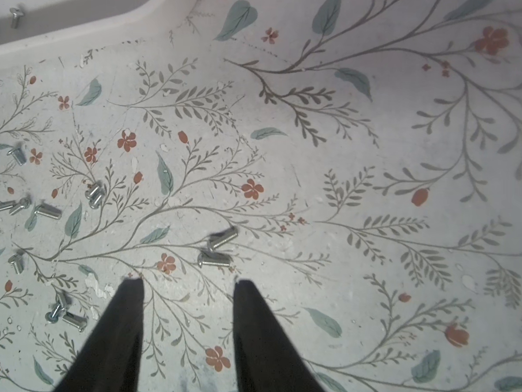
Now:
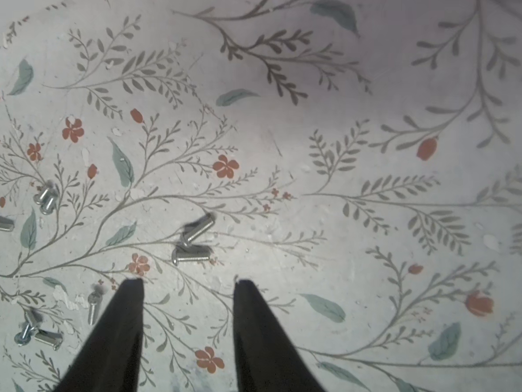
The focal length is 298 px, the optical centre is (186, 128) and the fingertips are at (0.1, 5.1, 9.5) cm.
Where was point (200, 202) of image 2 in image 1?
[227, 216]
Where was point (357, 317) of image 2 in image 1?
[352, 334]
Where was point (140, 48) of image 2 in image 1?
[193, 84]
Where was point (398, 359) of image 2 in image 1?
[385, 377]
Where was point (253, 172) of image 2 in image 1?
[275, 197]
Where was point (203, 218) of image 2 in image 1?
[227, 230]
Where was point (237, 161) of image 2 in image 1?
[262, 186]
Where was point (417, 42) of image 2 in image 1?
[416, 111]
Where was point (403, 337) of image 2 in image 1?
[390, 357]
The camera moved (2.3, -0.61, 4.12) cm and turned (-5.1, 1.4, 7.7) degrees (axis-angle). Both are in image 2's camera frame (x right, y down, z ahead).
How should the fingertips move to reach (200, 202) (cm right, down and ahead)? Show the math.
Match in image 1: (227, 216)
Lens distortion: small
Without the rotation = (227, 216) rotated by (5.1, -1.4, -7.7) degrees = (228, 182)
Parallax in x = 228 - 200 = 28 px
Pixels from centre = 228 - 186 = 42 px
Depth = (focal length * move right - pixels from centre * move ahead) / parallax = (298 * 2.3 - 42 * 4.12) / 28 = (685.4 - 173.04) / 28 = 512.36 / 28 = 18.3 cm
Right of the camera ≈ 0.9 cm
Down from the camera ≈ 4.2 cm
Offset = (right, down, depth) - fingertips = (0.9, 4.2, 18.3) - (0.1, 5.1, 9.5) = (0.8, -0.9, 8.8) cm
Would closing now pinch that exact spot? no
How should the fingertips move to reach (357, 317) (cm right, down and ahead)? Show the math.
Match in image 1: (352, 334)
Lens distortion: small
Without the rotation = (352, 334) rotated by (5.1, -1.4, -7.7) degrees = (357, 273)
Parallax in y = 273 - 317 = -44 px
Pixels from centre = 273 - 128 = 145 px
Depth = (focal length * move down - pixels from centre * move ahead) / parallax = (298 * (-0.61) - 145 * 4.12) / (-44) = (-181.78 - 597.4) / (-44) = -779.18 / (-44) = 17.7 cm
Right of the camera ≈ 10.2 cm
Down from the camera ≈ 10.5 cm
Offset = (right, down, depth) - fingertips = (10.2, 10.5, 17.7) - (0.1, 5.1, 9.5) = (10.1, 5.4, 8.2) cm
Would closing now pinch that exact spot? no
